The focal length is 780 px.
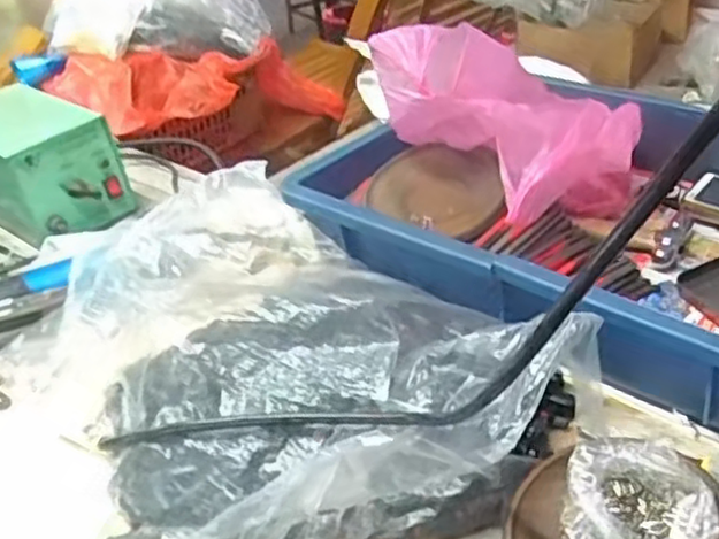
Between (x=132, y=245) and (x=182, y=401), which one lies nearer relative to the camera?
(x=182, y=401)

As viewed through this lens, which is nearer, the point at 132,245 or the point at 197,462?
the point at 197,462

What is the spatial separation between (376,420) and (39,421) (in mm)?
250

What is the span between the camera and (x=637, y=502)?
1.299 feet

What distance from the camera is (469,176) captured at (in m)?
0.613

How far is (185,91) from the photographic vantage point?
965 millimetres

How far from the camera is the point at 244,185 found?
0.637 meters

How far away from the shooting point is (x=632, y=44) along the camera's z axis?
846 mm

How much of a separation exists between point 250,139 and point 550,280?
750mm

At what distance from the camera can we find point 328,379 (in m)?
0.460

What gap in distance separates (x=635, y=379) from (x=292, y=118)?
2.614 feet

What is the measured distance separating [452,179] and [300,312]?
0.201 m

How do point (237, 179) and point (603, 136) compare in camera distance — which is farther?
point (237, 179)

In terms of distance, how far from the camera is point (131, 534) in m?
0.458

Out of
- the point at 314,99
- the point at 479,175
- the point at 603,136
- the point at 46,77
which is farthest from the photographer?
the point at 314,99

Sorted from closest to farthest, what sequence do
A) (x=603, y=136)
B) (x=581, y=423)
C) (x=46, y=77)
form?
(x=581, y=423)
(x=603, y=136)
(x=46, y=77)

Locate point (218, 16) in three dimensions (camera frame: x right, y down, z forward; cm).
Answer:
(-17.4, -32.5, 104.8)

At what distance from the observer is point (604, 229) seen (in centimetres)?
60.9

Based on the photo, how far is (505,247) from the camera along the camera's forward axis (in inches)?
22.53

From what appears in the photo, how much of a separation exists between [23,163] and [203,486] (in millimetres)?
371

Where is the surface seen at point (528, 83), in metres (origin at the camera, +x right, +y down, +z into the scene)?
(0.146, -0.158, 0.652)

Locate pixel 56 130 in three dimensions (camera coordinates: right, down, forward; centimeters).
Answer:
(-24.8, -11.7, 70.4)

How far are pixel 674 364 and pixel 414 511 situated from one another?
0.552 ft
